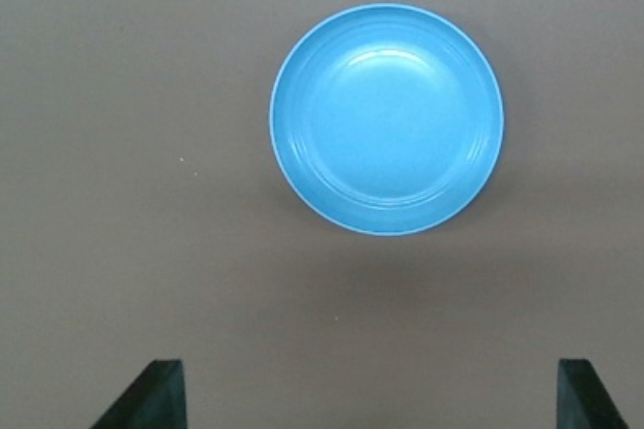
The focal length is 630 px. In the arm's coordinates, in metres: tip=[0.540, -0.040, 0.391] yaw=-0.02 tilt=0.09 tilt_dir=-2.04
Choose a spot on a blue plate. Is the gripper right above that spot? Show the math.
Blue plate: at (384, 99)
Where the gripper would land: (419, 131)
Offset right in the image ≈ -0.031 m
Offset up in the image ≈ 0.027 m
Image right, in the arm's axes = (cos(yaw), sin(yaw)) = (cos(-0.02), sin(-0.02)) = (1.000, -0.020)
Image up, in the arm's axes = (-sin(yaw), cos(yaw)) = (0.020, 1.000)
Move = offset right * image right + offset up * image up = -0.031 * (1.000, -0.020) + 0.027 * (0.020, 1.000) = (-0.030, 0.028) m
Goal = tip + move = (0.540, -0.040) + (-0.030, 0.028) = (0.510, -0.012) m
Length of the move = sqrt((-0.030)^2 + 0.028^2) = 0.041 m
Lined up (within 0.02 m)? 0.041 >= 0.02, so no
